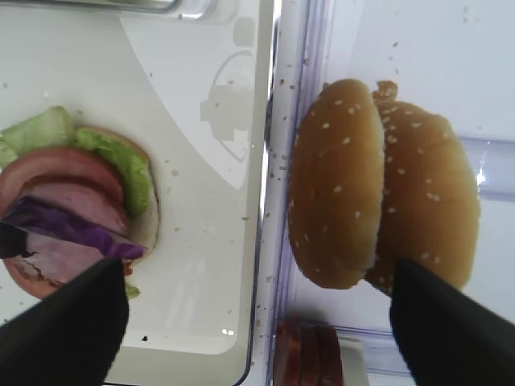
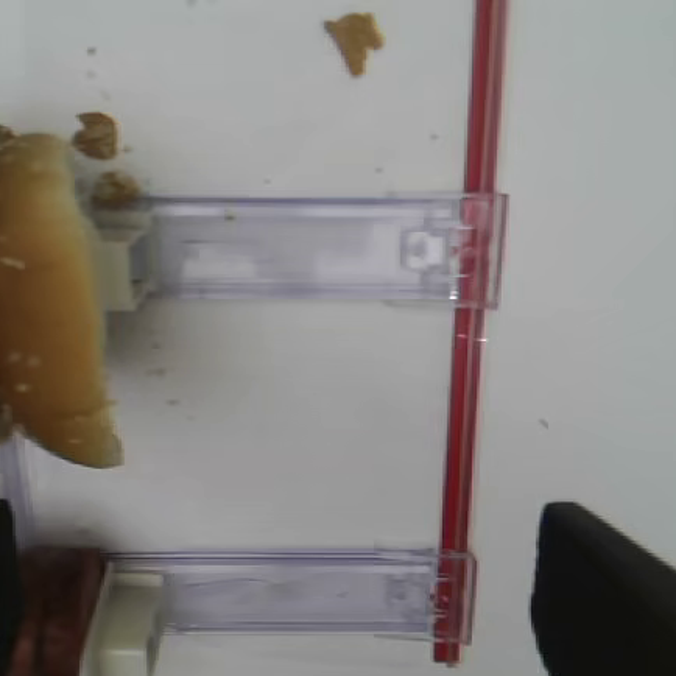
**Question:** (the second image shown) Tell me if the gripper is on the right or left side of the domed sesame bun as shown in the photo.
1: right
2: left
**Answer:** 1

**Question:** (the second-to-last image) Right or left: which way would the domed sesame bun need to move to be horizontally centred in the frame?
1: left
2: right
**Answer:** 1

